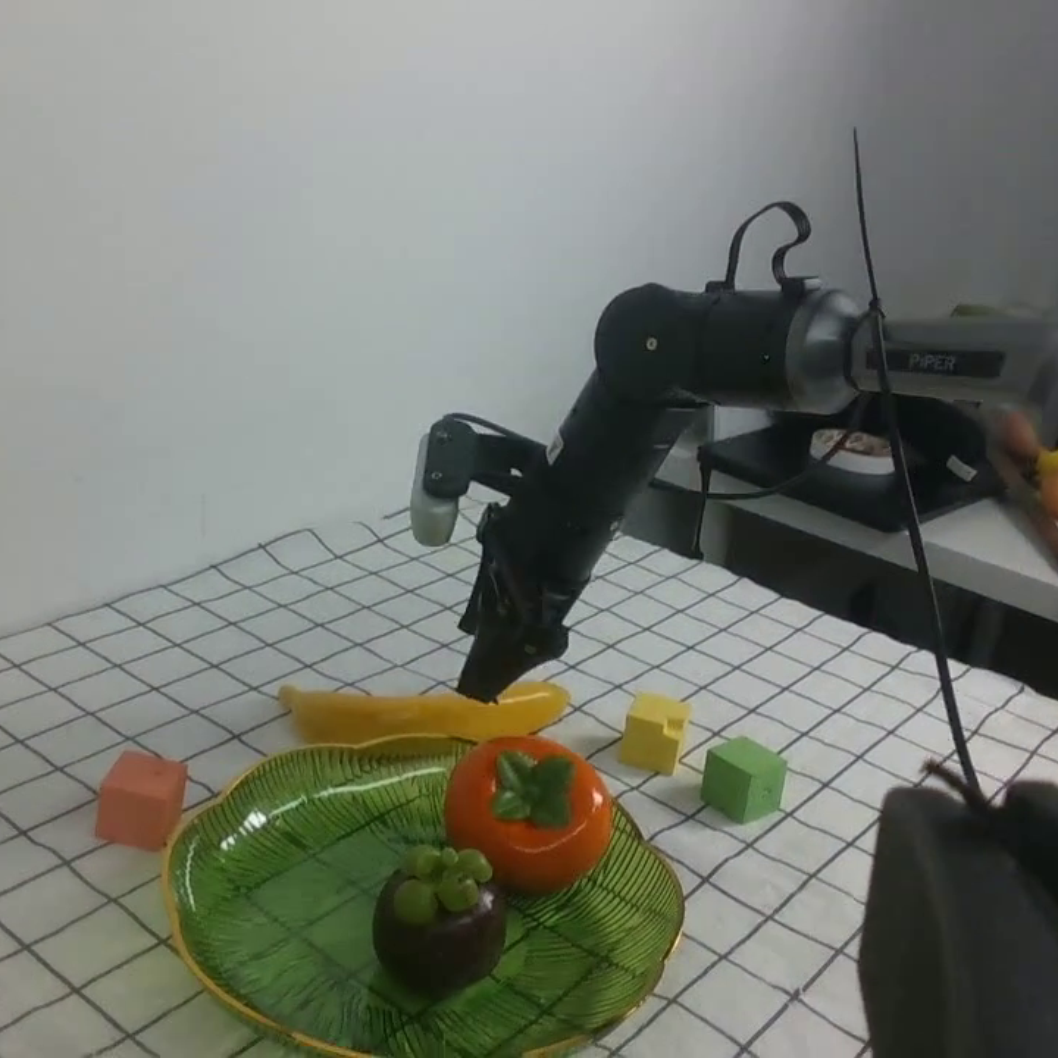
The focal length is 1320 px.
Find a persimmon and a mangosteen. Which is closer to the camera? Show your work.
Persimmon: at (529, 798), depth ≈ 68.0 cm
Mangosteen: at (437, 901), depth ≈ 60.7 cm
Depths: 60.7 < 68.0
Closer: mangosteen
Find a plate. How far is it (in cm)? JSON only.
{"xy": [287, 850], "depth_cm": 70.4}
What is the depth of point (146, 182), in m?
0.857
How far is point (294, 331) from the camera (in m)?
1.001
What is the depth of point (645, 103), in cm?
121.1
